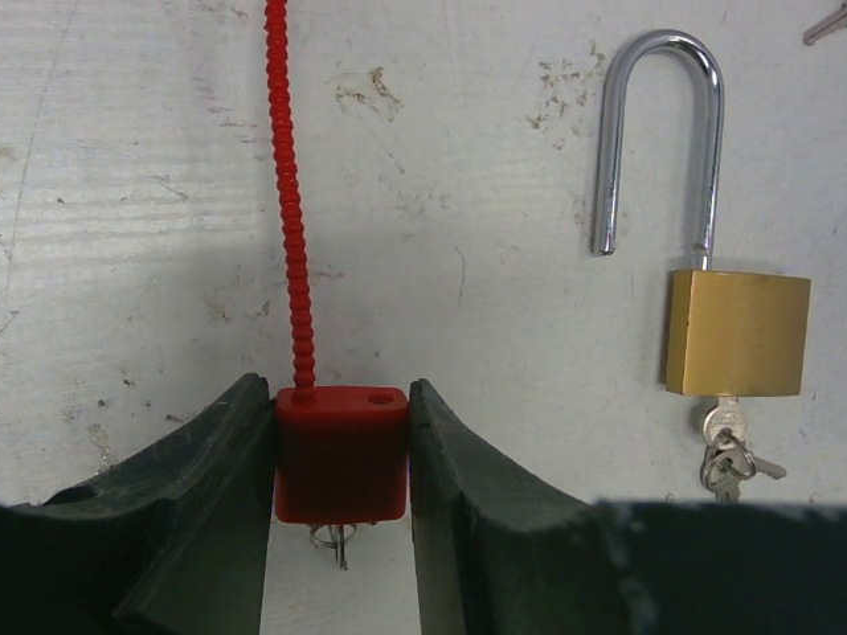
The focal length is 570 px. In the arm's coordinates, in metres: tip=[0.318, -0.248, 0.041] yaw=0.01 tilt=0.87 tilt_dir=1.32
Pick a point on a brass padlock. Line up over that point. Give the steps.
Brass padlock: pixel (739, 311)
Where the gripper would land: (339, 389)
Gap right in the image ~ 0.150 m
Gap up in the image ~ 0.020 m
Image right, in the arm's axes = (cos(yaw), sin(yaw)) = (cos(0.01), sin(0.01)) = (1.000, 0.010)
Image up, in the arm's axes = (-sin(yaw), cos(yaw)) = (-0.010, 1.000)
Move = gap right * image right + gap up * image up = 0.150 * (1.000, 0.010) + 0.020 * (-0.010, 1.000) = (0.150, 0.022) m
New position = tip + move = (0.318, -0.248) + (0.150, 0.022) = (0.468, -0.226) m
Length of the move = sqrt(0.150**2 + 0.022**2) = 0.152 m
Lined up already (within 0.02 m)? 0.152 >= 0.02, so no
